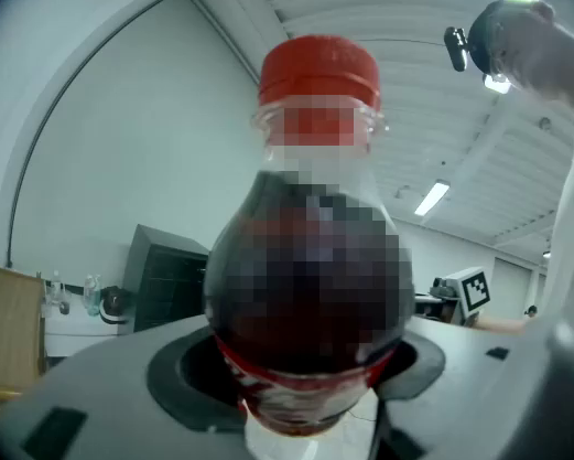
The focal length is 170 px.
> What's the distance to the surface at (242, 110) from the camera position? Roughly is fine.
About 1.4 meters.
> Give the 3D distance separating the surface at (184, 198) and the surface at (242, 110). Roughly is fine.
1.0 meters or so.
> I'd like the distance from the camera to the surface at (192, 153). Roughly is fine.
I'd estimate 1.1 meters.
> Hey, which is nearer the camera, the surface at (421, 278) or the surface at (180, 167)?
The closer one is the surface at (180, 167).
